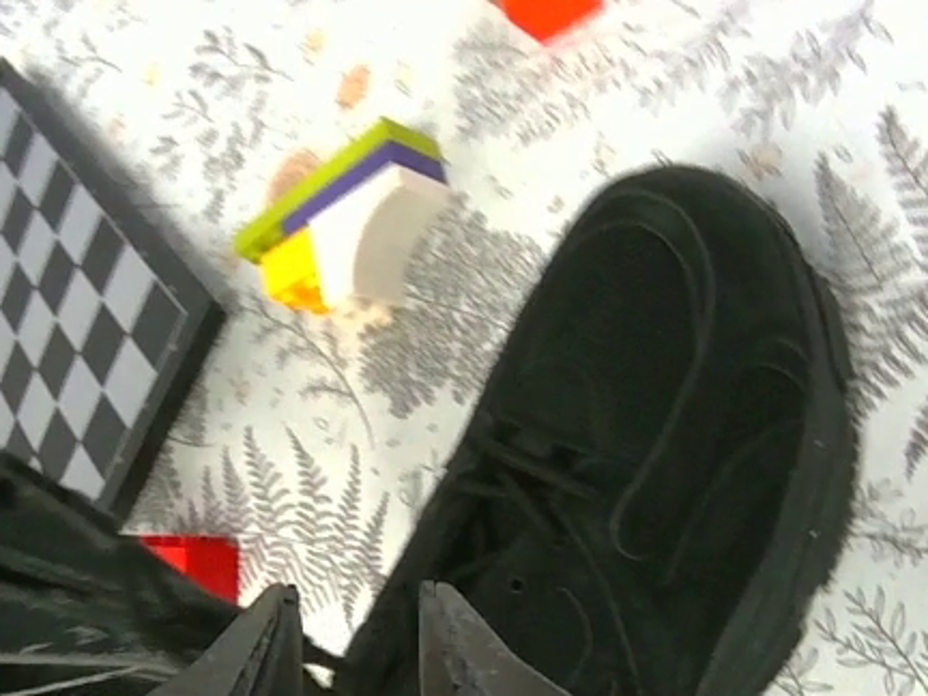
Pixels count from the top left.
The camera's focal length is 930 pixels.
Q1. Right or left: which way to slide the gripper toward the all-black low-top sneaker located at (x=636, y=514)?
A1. right

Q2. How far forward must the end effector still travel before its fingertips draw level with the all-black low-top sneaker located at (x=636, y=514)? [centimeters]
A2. 6.4

